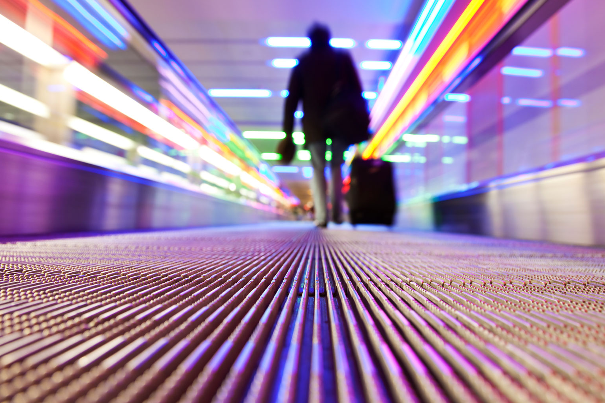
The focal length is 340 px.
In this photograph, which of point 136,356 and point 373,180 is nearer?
point 136,356

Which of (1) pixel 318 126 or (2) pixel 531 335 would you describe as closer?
(2) pixel 531 335

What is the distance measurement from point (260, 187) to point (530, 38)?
10077 mm

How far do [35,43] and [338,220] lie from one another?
4016mm

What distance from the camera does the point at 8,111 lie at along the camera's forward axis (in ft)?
7.73

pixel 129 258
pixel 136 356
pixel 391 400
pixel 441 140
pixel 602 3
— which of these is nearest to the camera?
pixel 391 400

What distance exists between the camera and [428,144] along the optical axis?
5.59 m

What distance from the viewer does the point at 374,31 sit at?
750 centimetres

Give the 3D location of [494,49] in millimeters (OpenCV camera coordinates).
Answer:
(1623, -1287, 2812)

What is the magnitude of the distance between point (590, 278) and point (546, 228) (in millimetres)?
1841

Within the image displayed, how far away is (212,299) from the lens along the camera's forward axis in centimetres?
62

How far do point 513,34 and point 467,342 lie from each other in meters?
2.96

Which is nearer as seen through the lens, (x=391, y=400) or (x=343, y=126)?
(x=391, y=400)

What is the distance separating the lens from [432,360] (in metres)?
0.35

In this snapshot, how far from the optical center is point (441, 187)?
5.07m

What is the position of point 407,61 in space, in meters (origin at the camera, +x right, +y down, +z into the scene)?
(1.67, -2.21, 5.31)

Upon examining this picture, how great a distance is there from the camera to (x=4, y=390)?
294mm

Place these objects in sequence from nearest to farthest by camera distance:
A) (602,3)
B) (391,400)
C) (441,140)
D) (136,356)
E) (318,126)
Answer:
(391,400) < (136,356) < (602,3) < (318,126) < (441,140)

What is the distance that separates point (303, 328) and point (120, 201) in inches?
122

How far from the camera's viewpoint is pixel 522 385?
291 mm

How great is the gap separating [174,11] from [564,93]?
708 centimetres

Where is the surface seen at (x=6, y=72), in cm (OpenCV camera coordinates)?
(-212, -93, 249)

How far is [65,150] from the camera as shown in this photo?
2.58 meters
